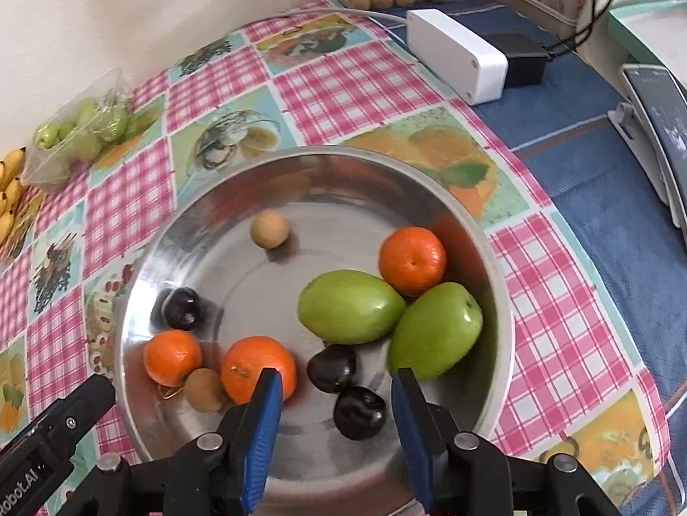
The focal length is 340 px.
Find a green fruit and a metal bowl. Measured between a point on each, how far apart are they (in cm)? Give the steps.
Green fruit: pixel (343, 305), depth ≈ 16.5 cm
Metal bowl: pixel (334, 491), depth ≈ 16.1 cm
Difference in the image plane ≈ 10.0 cm
Depth difference = 16.5 - 16.1 = 0.4 cm
Distance = √(difference in the image plane² + depth difference²) = √(10.0² + 0.4²) = 10.0 cm
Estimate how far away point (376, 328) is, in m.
0.167
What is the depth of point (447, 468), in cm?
6.5
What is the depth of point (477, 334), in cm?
14.9
